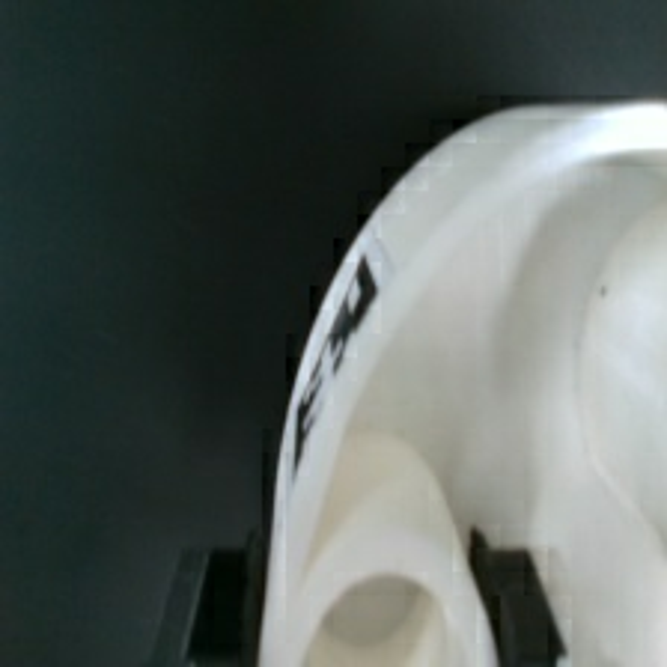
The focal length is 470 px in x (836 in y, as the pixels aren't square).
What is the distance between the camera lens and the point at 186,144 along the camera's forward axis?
0.10 m

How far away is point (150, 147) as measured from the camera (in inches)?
4.08

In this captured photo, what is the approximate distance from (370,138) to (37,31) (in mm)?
72

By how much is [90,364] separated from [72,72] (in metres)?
0.04

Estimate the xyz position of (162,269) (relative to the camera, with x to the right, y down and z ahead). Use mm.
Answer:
(-40, -8, 107)

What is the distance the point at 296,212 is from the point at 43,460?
6.7cm

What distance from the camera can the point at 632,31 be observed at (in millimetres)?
110

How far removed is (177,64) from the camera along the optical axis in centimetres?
10.2

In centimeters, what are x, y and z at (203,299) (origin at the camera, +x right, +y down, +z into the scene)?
(-3.1, -0.4, 10.9)

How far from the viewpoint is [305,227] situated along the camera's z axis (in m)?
0.11

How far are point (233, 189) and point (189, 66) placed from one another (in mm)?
17

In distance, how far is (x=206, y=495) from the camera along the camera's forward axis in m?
0.12

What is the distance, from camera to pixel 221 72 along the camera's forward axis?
0.338ft

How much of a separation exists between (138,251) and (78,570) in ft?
0.15

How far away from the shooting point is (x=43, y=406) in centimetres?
10.8

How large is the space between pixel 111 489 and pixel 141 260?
0.03 meters

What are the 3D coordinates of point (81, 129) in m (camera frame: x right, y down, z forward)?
(-0.055, -0.024, 0.102)

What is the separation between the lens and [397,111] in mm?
108
